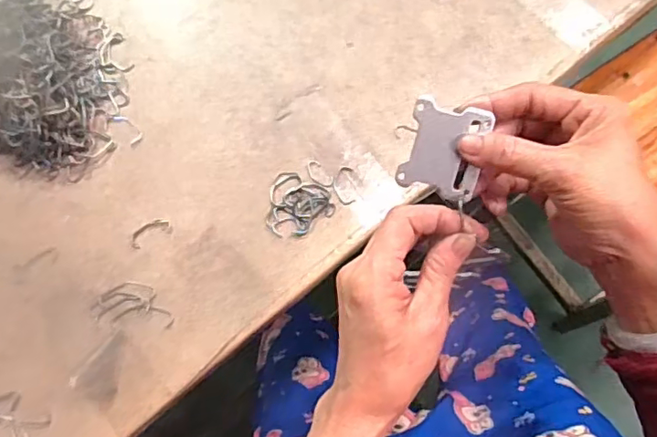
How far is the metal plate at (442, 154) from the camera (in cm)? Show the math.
Edge pixels: (477, 107), (450, 205)
Actual span ≈ 5.5 cm
Span in pixels = sqrt((477 - 450)^2 + (205 - 107)^2) = 102 px
Focal length ≈ 560 px
Depth = focal length * actual span / span in pixels = 560 * 5.5 / 102 = 30.2 cm
